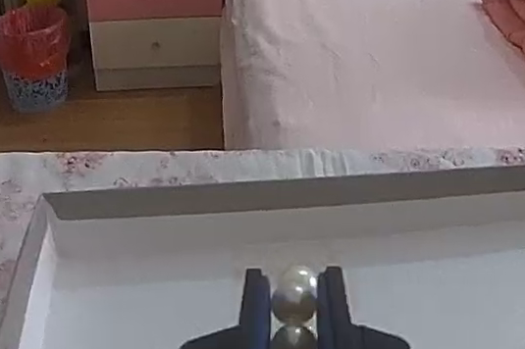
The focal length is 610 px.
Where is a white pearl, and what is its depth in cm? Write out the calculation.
Position in the image: (297, 286)
Opposite edges: (293, 324), (295, 265)
Size in the image = √((295 − 293)² + (324 − 265)²) = 59 px
Physical size ≈ 1.3 cm
Depth = focal length × physical size / size in the image = 610 × 1.3 / 59 = 13.4 cm
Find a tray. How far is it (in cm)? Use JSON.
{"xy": [516, 277], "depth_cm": 25.4}
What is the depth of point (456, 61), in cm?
120.2
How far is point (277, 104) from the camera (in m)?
1.022
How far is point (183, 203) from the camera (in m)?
0.256
